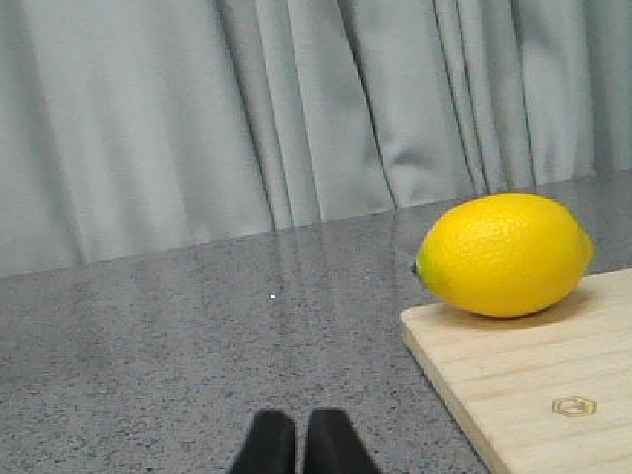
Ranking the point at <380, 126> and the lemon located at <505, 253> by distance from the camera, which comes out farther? The point at <380, 126>
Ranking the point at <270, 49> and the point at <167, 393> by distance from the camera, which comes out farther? The point at <270, 49>
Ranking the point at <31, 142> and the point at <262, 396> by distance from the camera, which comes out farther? The point at <31, 142>
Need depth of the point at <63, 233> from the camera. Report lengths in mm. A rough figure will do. 734 millimeters
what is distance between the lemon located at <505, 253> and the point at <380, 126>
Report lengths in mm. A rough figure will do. 393 millimeters
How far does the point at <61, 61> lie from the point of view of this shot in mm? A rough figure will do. 708 millimeters
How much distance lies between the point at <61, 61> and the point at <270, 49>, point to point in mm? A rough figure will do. 196 millimeters
